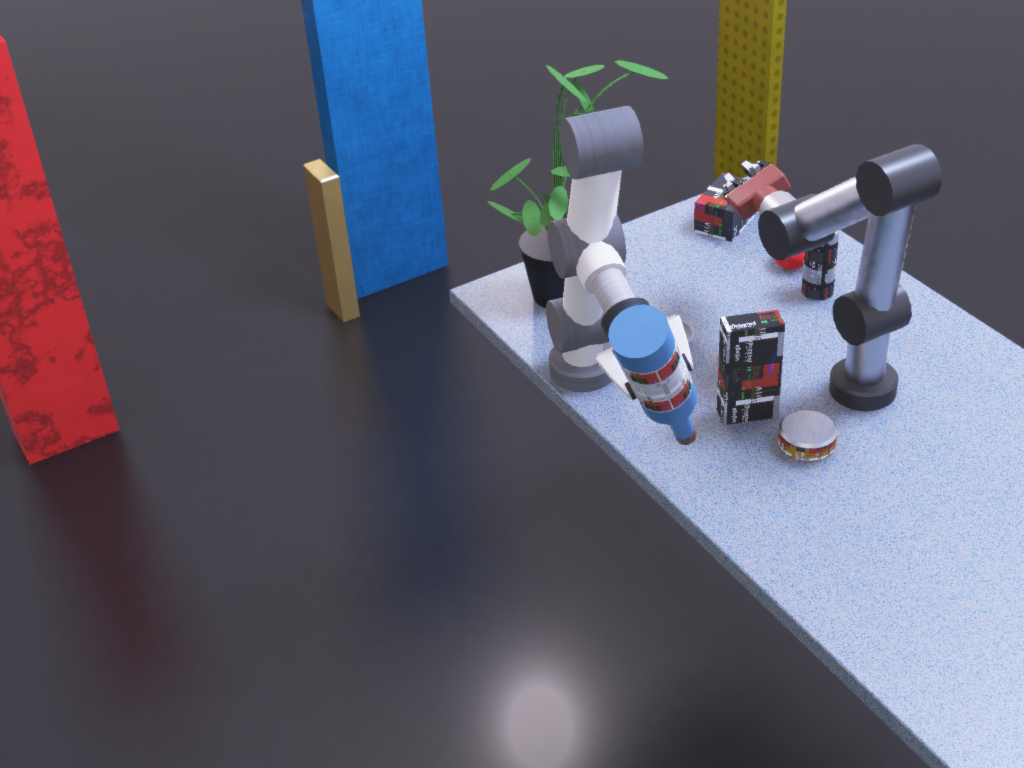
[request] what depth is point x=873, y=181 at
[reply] Approximately 1.96 m.
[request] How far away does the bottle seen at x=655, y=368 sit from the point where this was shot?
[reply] Approximately 1.81 m.
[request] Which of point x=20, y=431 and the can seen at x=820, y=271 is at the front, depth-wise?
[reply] The can seen at x=820, y=271.
